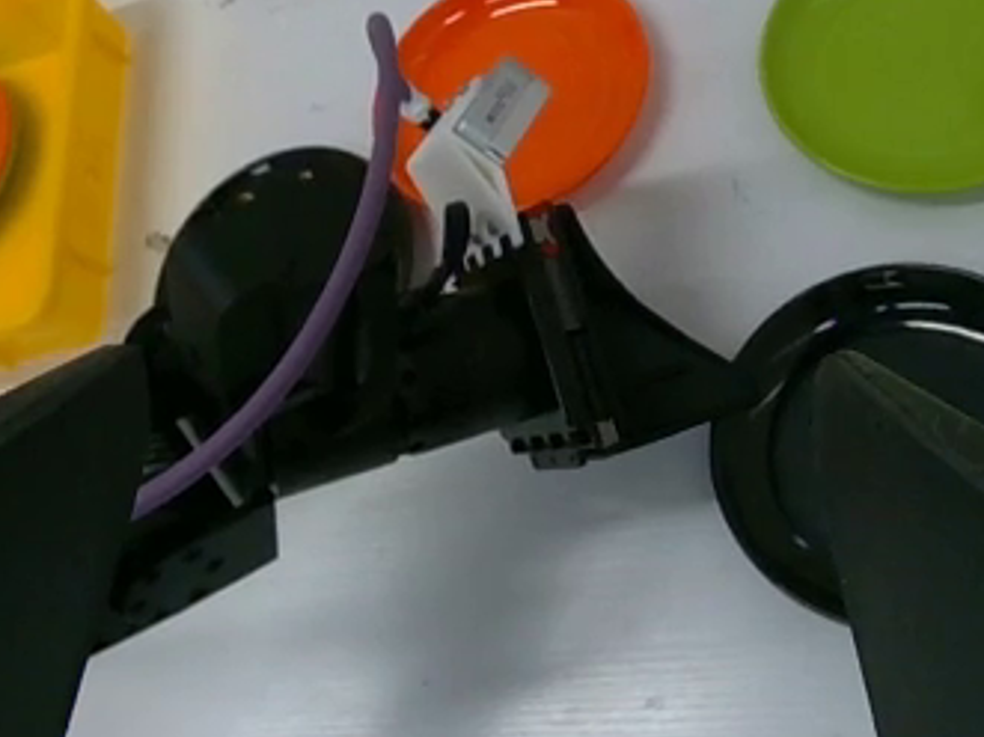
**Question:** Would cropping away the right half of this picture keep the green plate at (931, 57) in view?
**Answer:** no

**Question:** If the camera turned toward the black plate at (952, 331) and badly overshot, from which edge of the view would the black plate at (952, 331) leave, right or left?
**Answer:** left

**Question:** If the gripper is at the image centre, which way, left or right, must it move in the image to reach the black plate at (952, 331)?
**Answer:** right

